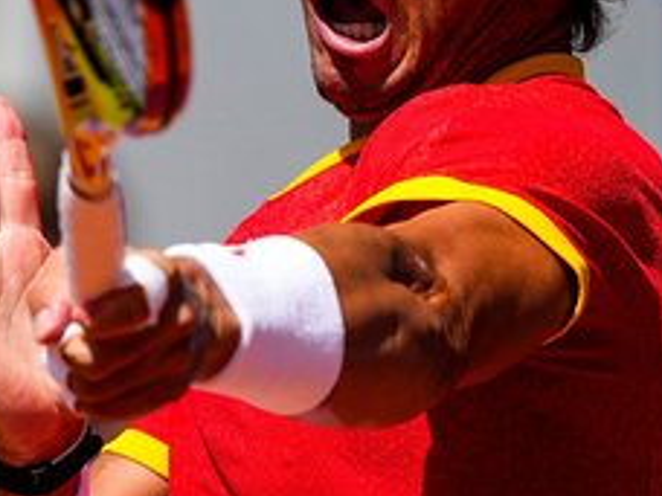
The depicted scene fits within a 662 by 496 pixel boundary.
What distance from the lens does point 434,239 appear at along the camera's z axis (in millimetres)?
5597

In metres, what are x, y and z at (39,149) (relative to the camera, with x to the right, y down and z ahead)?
(-0.52, -0.18, 13.37)

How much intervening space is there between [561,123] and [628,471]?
29cm

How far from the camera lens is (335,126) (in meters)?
13.4

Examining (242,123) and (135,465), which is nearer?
(135,465)

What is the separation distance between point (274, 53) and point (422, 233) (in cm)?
950

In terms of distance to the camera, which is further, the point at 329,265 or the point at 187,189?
the point at 187,189

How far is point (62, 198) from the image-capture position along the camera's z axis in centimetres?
547

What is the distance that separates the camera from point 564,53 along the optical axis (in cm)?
653

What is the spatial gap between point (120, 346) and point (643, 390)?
34.8 inches

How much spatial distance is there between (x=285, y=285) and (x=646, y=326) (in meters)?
0.71

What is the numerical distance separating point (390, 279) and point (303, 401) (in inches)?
4.8

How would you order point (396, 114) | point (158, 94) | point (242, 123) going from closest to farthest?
point (158, 94) < point (396, 114) < point (242, 123)

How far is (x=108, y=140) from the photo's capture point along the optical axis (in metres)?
5.49

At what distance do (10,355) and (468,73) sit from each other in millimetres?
463

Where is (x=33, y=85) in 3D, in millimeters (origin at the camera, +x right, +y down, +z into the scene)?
(-699, -382, 17690)

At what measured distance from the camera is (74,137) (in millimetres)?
5552

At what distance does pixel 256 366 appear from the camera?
5.37m

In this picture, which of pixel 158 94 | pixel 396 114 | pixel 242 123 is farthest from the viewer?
pixel 242 123

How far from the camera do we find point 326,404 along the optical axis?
5468mm

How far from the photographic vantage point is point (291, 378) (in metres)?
5.39

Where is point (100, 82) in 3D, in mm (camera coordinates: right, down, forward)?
(-169, -121, 5505)

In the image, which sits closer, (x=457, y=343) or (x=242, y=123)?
(x=457, y=343)
